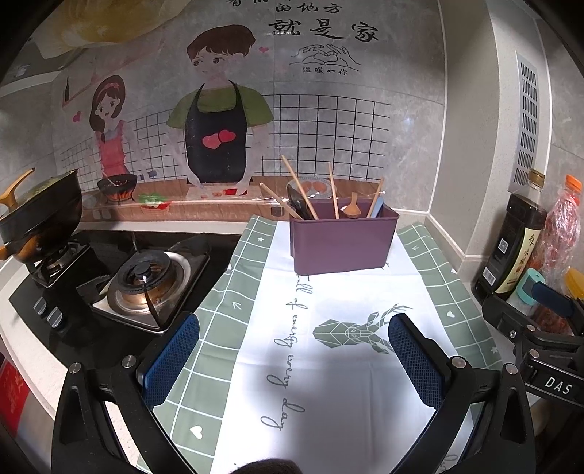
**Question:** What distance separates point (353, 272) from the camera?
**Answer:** Approximately 39.7 centimetres.

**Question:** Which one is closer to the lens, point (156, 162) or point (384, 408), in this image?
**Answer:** Point (384, 408).

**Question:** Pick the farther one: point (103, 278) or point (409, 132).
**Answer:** Point (409, 132).

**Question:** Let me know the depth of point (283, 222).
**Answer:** Approximately 54.8 centimetres.

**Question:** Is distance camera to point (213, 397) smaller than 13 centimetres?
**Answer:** No.

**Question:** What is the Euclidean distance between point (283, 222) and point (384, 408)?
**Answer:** Approximately 45.2 centimetres.

